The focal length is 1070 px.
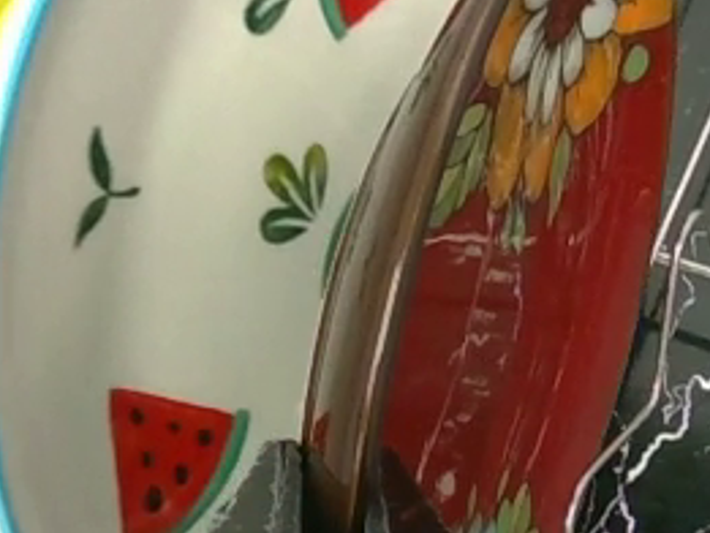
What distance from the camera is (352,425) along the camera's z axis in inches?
4.73

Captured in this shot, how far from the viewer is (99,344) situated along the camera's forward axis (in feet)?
0.574

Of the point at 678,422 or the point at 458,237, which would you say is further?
the point at 678,422

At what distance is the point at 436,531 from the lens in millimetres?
107

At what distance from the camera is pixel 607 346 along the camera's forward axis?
240mm

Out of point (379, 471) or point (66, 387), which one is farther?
point (66, 387)

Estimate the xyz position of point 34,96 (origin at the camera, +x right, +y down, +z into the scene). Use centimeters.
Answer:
(-4.5, -2.4, 15.2)

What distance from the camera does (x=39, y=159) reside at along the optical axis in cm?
15.7

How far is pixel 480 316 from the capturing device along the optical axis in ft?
0.644

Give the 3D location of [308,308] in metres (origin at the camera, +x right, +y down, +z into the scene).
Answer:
(-0.009, 0.009, 0.215)

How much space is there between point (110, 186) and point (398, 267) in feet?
0.229

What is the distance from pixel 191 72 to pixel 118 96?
1.7 cm

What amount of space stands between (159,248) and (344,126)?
0.051 m

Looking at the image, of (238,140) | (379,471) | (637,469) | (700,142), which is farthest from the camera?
(700,142)

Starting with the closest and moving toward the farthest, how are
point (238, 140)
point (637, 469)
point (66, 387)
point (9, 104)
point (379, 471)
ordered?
point (379, 471)
point (9, 104)
point (66, 387)
point (238, 140)
point (637, 469)

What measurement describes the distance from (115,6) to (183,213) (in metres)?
0.038

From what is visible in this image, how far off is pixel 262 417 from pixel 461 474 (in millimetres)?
41

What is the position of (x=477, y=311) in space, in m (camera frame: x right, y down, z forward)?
(0.022, 0.008, 0.195)

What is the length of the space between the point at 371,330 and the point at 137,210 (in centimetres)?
7.1

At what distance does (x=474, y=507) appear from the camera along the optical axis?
0.672ft

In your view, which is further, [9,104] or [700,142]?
[700,142]

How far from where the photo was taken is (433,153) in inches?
4.86

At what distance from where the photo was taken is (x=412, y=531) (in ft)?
0.351
